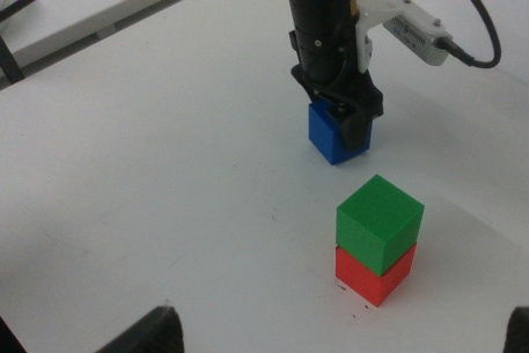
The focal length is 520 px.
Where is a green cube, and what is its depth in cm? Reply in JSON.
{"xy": [380, 213], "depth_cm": 40.3}
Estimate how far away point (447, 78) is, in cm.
68.6
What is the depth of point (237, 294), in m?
0.48
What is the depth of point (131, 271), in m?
0.49
